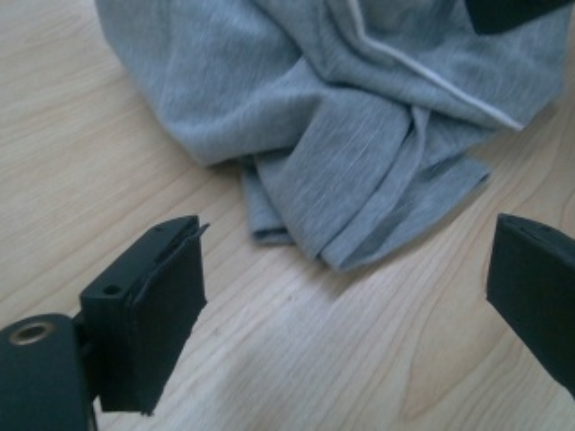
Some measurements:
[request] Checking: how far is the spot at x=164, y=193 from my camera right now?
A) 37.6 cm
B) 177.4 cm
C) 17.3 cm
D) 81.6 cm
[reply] C
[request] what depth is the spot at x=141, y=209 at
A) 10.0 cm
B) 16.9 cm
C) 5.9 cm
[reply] B
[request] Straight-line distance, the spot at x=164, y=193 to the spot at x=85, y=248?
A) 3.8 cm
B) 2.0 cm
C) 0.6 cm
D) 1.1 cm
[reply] A
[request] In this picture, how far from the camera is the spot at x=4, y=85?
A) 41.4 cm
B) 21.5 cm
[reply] B
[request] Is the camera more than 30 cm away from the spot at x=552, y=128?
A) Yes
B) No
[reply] B
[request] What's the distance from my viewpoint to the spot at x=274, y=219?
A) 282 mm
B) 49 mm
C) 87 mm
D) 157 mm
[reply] D
